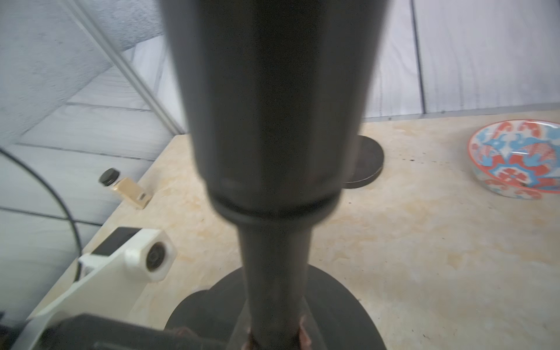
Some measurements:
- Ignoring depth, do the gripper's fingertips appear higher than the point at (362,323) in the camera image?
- yes
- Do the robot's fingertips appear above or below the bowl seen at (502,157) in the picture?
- below
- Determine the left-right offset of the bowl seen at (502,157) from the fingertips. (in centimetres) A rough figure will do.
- 33 centimetres right
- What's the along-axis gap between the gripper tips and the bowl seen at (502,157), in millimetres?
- 217 millimetres
